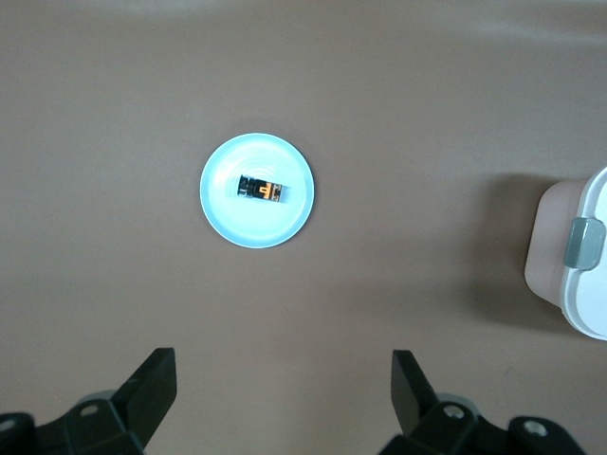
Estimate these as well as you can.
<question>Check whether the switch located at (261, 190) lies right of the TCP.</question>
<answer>No.</answer>
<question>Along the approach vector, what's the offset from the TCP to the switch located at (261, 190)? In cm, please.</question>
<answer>42.0 cm.</answer>
